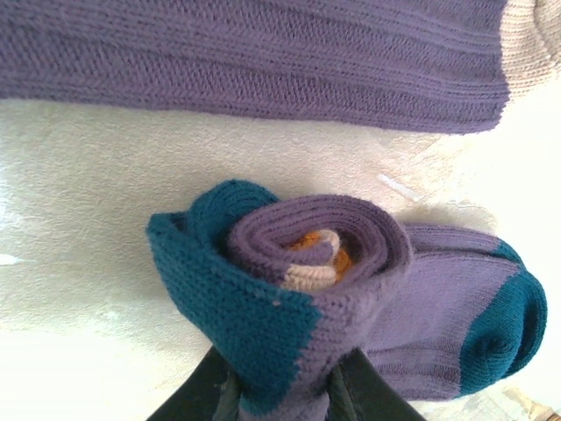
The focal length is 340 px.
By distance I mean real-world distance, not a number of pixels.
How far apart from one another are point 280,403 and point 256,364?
0.43 inches

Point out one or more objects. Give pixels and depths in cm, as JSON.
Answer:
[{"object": "socks", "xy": [324, 254], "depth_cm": 8.2}]

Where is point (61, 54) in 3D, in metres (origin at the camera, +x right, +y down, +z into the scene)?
(-0.037, -0.027, 0.059)

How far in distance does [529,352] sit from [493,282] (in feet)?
0.14

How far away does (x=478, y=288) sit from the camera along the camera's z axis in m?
0.14

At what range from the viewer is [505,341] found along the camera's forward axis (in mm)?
148

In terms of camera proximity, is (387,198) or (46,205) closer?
(46,205)

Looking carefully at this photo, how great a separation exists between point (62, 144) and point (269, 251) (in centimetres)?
5.0

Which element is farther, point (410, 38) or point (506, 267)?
point (506, 267)

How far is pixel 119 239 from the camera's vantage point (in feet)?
0.28

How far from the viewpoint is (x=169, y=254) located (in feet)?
0.23

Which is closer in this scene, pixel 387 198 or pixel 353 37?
pixel 353 37

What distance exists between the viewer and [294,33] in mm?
74

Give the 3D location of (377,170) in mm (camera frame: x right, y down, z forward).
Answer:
(33, -12, 113)

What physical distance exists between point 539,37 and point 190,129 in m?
0.10

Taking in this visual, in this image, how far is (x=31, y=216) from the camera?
75mm

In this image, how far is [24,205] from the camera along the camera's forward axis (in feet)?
0.24

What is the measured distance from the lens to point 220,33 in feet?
0.22
